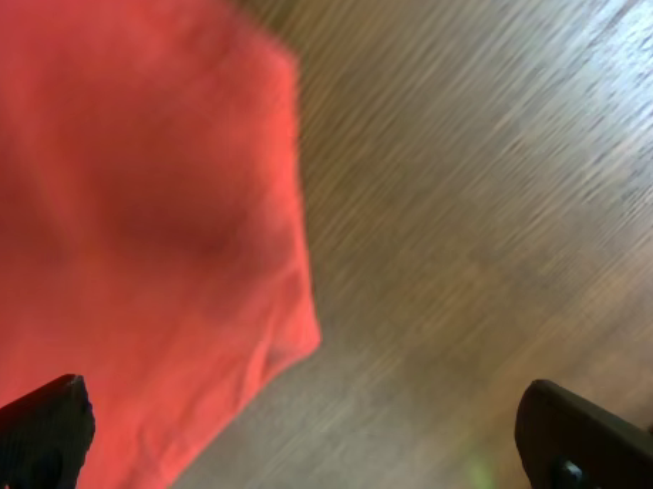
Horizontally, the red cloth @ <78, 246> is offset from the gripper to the left.
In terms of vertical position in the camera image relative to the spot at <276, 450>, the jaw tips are further up.
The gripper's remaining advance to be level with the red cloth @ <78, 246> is 2.7 inches.
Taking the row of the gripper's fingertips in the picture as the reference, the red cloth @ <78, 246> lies above it.
